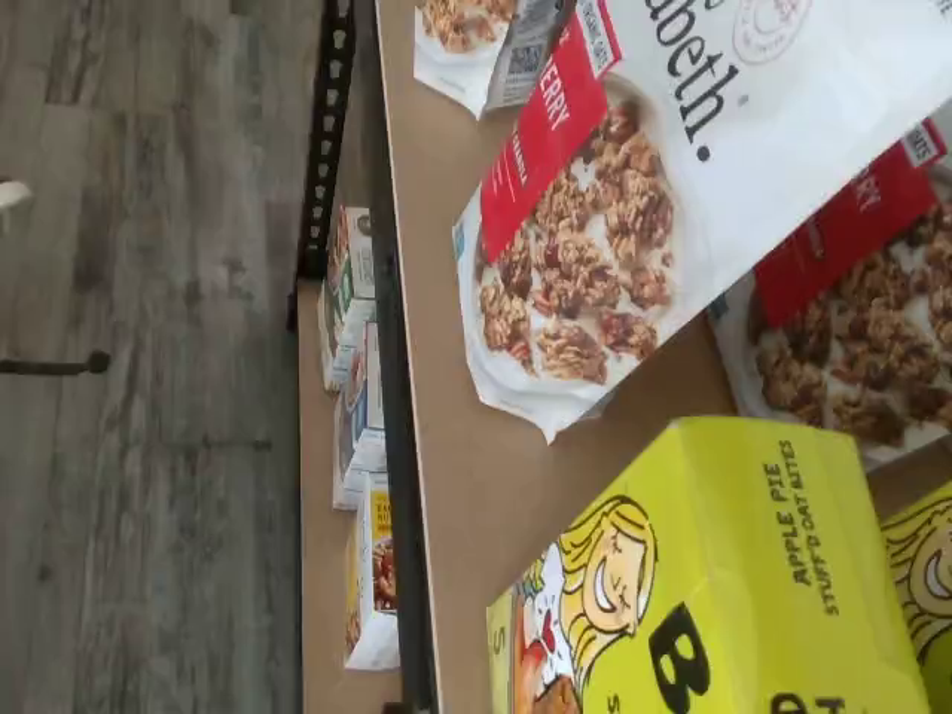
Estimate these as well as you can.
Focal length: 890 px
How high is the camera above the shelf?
12.4 in
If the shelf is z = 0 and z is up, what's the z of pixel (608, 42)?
5.3 in
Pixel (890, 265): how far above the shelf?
3.9 in
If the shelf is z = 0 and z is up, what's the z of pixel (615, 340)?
2.9 in
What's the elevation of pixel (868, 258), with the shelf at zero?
3.7 in
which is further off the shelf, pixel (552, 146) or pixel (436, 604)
Pixel (552, 146)
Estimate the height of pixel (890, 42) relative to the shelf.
8.0 in
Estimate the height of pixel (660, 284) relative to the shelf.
4.2 in
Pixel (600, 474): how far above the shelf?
0.0 in
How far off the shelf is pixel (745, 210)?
5.9 in
